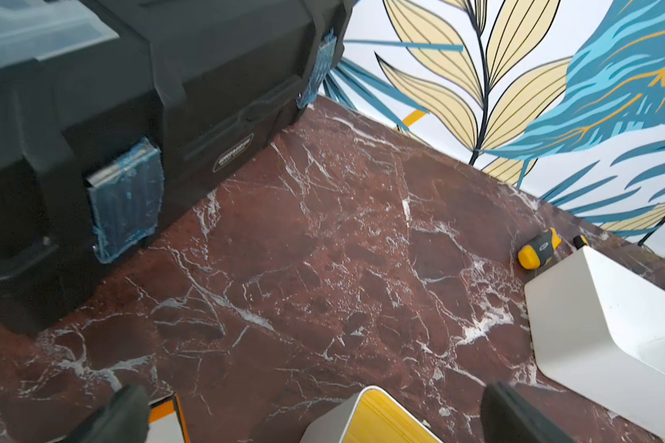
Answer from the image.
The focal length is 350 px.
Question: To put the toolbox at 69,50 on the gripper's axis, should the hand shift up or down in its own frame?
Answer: up

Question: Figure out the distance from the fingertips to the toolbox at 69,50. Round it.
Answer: 18 cm

